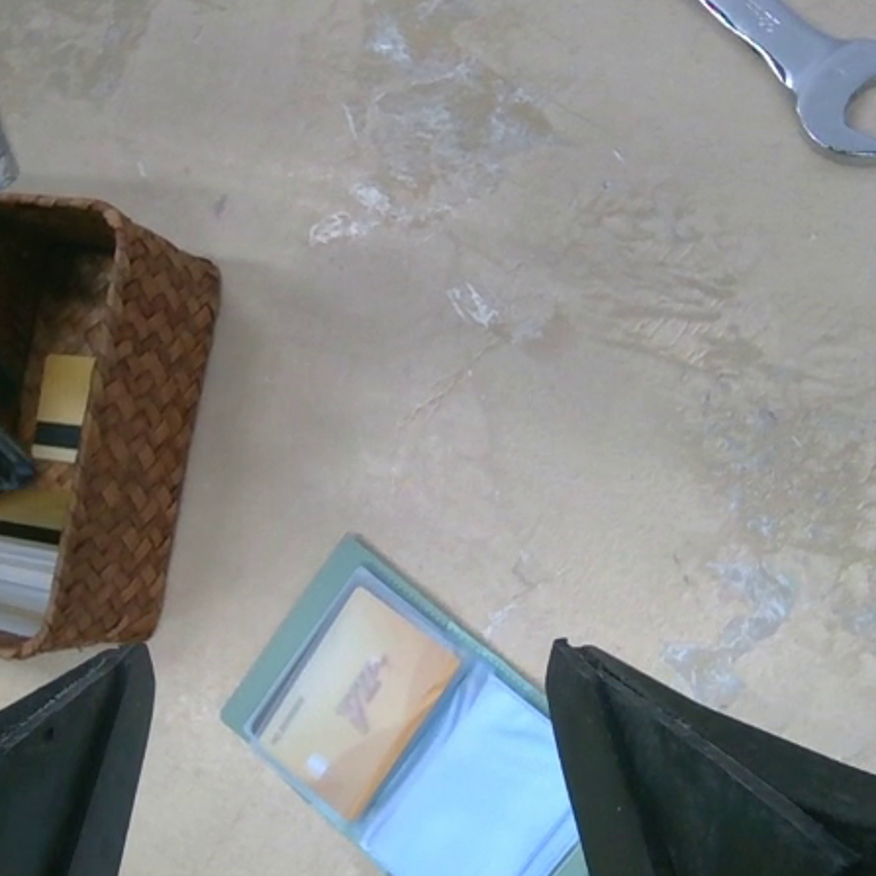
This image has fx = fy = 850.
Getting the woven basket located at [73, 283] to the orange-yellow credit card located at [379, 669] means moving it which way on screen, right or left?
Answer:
Right.
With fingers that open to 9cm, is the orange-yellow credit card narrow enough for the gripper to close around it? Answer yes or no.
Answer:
Yes.
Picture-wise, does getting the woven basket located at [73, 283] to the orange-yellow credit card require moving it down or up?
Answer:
Down.
